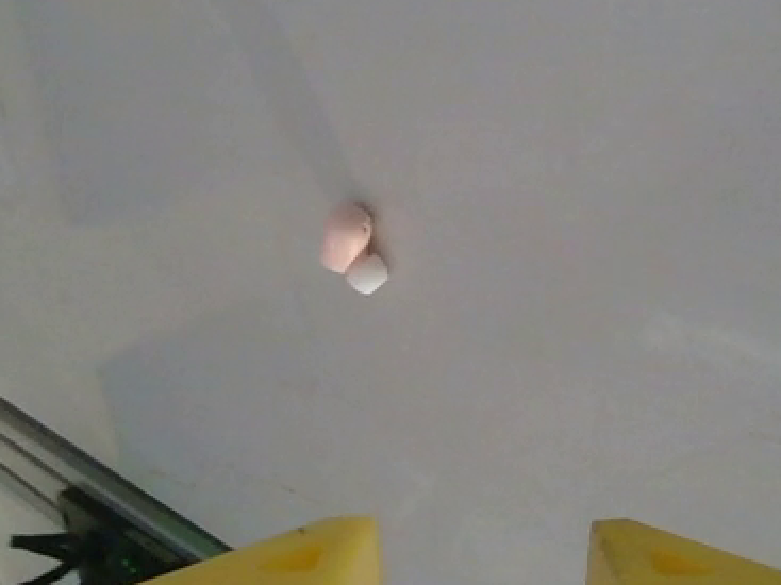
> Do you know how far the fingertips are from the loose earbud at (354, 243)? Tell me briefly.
The loose earbud at (354, 243) is 15.8 cm away.
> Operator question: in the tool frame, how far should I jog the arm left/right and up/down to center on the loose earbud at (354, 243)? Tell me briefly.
Move the gripper 3.7 cm left and 3.4 cm down.
